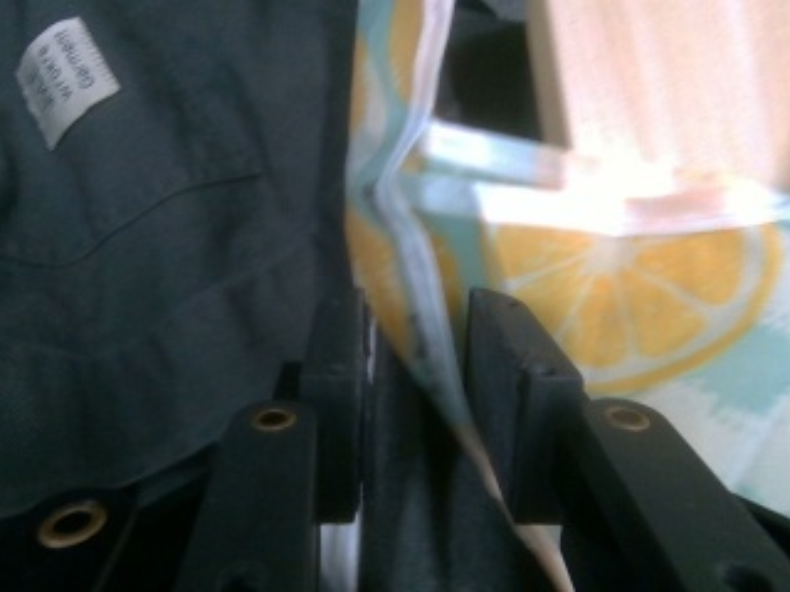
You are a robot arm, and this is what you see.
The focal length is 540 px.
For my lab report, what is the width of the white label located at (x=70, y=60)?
2.5 cm.
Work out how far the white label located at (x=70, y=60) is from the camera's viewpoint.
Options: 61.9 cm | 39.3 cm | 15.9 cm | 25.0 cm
15.9 cm
